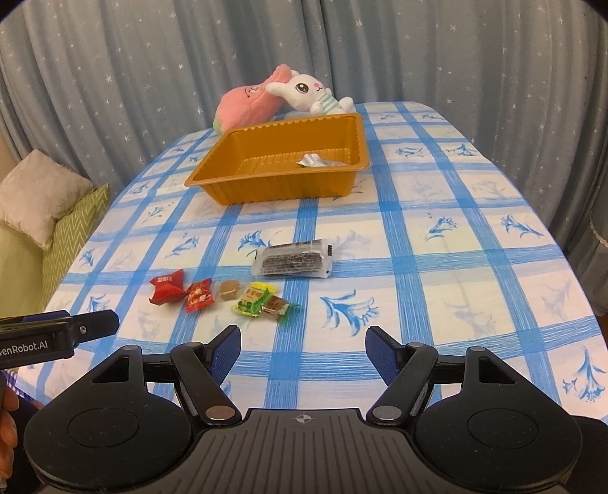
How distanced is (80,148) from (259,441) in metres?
1.379

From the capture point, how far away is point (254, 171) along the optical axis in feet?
1.654

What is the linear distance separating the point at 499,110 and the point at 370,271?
0.986 m

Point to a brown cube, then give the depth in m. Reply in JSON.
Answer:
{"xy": [229, 290], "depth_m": 0.300}

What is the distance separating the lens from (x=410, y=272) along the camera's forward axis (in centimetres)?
28.4

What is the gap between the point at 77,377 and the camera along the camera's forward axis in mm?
250

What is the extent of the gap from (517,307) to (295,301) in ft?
0.762

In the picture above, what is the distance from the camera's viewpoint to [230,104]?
58.8cm

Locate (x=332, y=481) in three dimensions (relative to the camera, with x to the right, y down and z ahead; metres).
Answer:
(0.005, 0.037, 0.038)

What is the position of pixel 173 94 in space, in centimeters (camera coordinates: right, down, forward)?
(-44.2, -57.4, 77.0)

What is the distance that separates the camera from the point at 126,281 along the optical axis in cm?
35.7

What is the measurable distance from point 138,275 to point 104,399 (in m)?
0.363

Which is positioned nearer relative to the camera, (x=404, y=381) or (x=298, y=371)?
(x=404, y=381)

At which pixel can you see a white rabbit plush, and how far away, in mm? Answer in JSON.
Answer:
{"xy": [308, 93], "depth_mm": 540}

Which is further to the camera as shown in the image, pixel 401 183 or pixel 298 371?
pixel 401 183

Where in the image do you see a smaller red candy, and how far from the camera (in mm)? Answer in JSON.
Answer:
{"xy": [198, 295], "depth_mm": 291}

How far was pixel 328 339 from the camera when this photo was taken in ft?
0.816

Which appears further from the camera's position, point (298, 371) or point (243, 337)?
point (243, 337)

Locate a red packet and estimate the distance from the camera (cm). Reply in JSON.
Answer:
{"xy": [167, 291], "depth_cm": 29.2}

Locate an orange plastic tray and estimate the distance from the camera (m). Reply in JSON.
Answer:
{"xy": [213, 171], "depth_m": 0.449}

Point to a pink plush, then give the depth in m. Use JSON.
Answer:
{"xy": [247, 105], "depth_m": 0.583}

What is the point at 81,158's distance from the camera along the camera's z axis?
0.903 m

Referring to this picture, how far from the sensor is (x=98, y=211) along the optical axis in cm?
88.0
